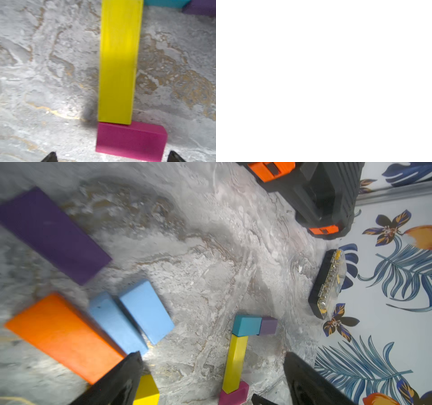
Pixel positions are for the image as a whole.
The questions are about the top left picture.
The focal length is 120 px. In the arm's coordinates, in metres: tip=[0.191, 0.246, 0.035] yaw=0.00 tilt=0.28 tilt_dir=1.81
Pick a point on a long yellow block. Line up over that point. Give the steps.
Long yellow block: at (118, 59)
Where the gripper would land: (116, 145)
Error right in the picture ~ 0.000 m
Error up in the picture ~ 0.070 m
Picture right, in the arm's axes = (cos(yaw), sin(yaw)) = (cos(0.00), sin(0.00)) = (1.000, 0.000)
Picture up, in the arm's axes = (-sin(yaw), cos(yaw)) = (0.000, 1.000)
Move = error right * picture right + error up * picture up = 0.000 * (1.000, 0.000) + 0.070 * (0.000, 1.000) = (0.000, 0.070) m
Target = tip + move = (0.191, 0.246) + (0.000, 0.070) = (0.191, 0.316) m
Distance to move = sqrt(0.000**2 + 0.070**2) = 0.070 m
Already lined up (within 0.02 m)? 0.070 >= 0.02, so no
